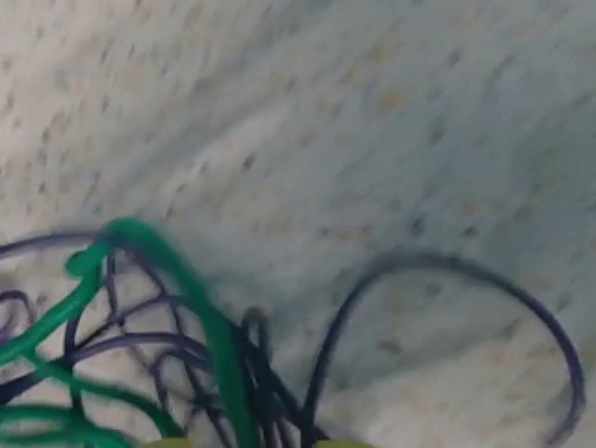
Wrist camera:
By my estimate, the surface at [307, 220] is 13.9 centimeters from the camera.
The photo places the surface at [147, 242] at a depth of 15.2 centimeters.
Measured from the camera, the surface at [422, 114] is 13.0 centimeters away.
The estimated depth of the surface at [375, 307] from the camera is 13.6 centimeters.
